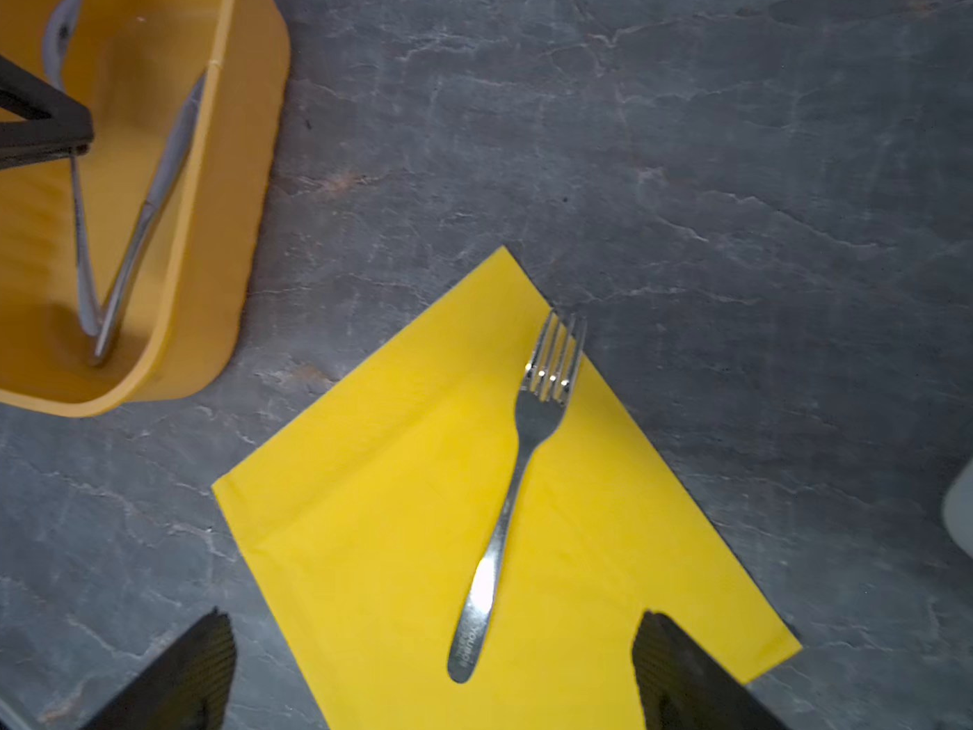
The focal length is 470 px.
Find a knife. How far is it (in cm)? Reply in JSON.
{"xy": [161, 179], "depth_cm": 28.3}
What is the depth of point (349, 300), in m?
0.252
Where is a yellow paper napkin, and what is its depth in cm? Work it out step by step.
Position in the image: (378, 534)
Edges: (315, 698), (653, 447)
Span in pixels = √((653 − 315)² + (698 − 447)²) = 421 px
True span ≈ 20.0 cm
Distance = focal length × true span / span in pixels = 470 × 20.0 / 421 = 22.3 cm
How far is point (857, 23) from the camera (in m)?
0.205
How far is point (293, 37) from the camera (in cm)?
27.7
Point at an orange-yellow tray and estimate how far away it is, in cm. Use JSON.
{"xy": [220, 259], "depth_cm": 22.9}
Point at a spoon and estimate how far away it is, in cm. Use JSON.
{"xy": [79, 209], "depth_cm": 29.6}
